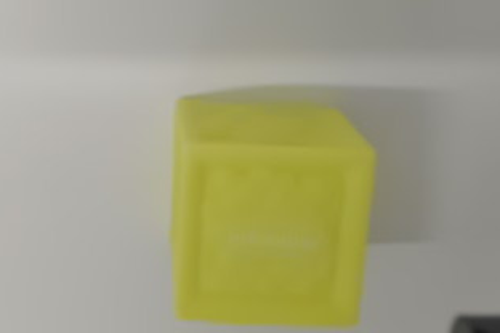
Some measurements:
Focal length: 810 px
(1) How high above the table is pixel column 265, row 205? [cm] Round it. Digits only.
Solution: 5
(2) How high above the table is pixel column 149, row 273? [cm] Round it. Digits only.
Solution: 0
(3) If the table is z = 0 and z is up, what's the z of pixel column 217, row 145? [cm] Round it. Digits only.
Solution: 5
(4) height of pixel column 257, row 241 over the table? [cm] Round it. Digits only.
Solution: 5
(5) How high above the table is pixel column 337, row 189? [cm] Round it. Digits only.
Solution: 5
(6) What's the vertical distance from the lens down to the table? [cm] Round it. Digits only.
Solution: 26
